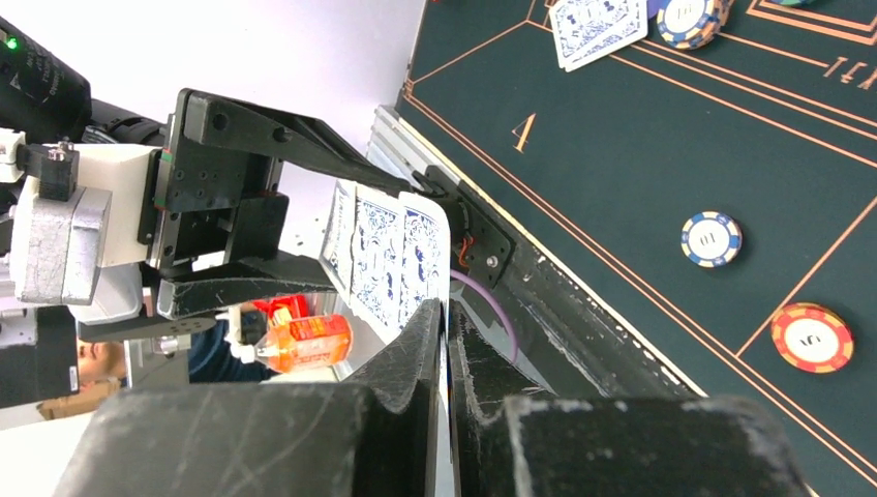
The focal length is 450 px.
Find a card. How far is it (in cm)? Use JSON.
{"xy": [375, 247], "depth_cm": 21.2}
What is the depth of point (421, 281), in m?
0.169
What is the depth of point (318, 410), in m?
0.033
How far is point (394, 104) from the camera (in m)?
0.756
